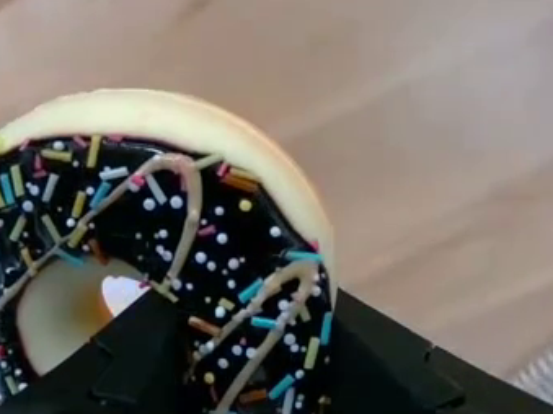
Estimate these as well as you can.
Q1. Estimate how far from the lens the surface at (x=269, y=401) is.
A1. Approx. 0.088 metres

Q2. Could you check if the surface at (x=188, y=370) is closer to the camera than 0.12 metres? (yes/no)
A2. Yes

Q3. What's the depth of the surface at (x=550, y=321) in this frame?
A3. Approx. 0.223 metres

